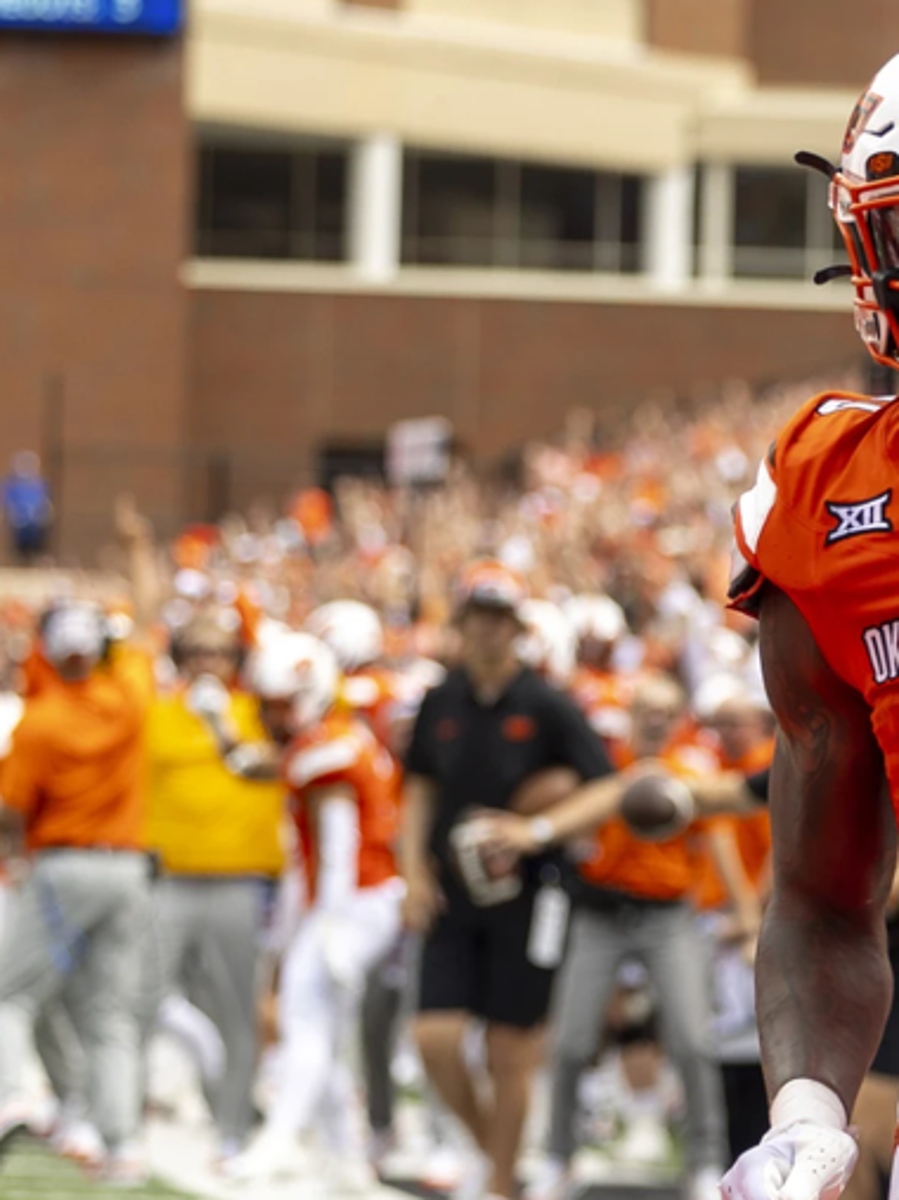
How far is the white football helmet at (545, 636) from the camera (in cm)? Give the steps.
Edge pixels: (548, 600), (549, 679)
Actual size: about 28.2 cm
Apparent size = sqrt((549 - 548)^2 + (679 - 600)^2) = 79 px
Focal length: about 5440 px
Distance from the camera = focal length * actual size / apparent size = 5440 * 28.2 / 79 = 1941.9 cm
